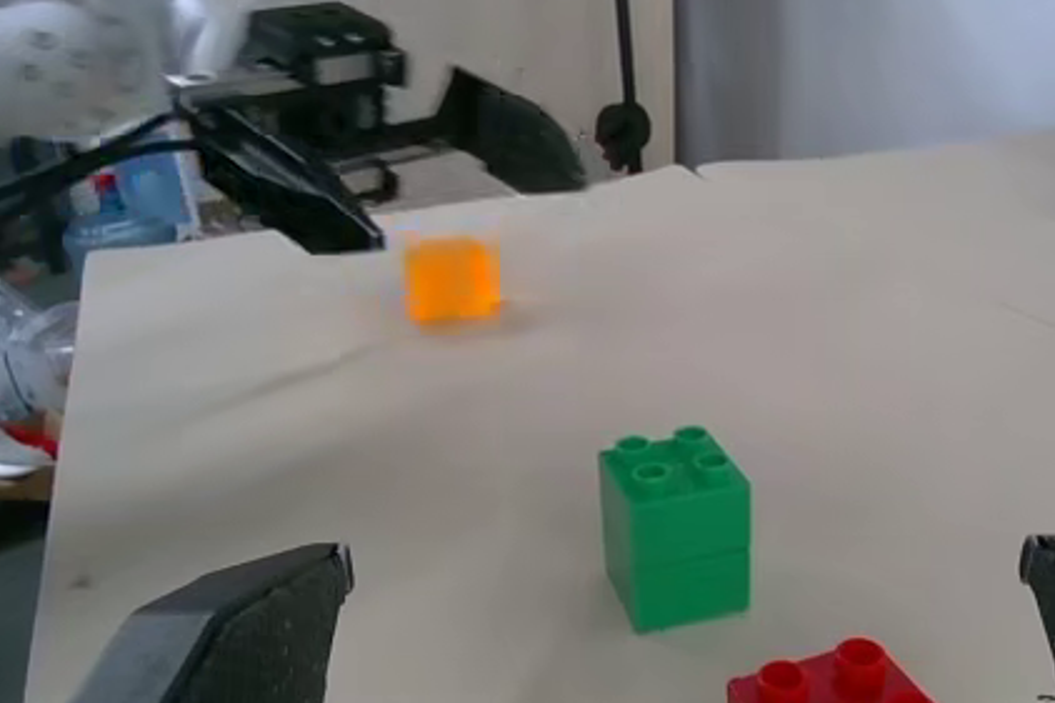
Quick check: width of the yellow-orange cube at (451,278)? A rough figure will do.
about 4 centimetres
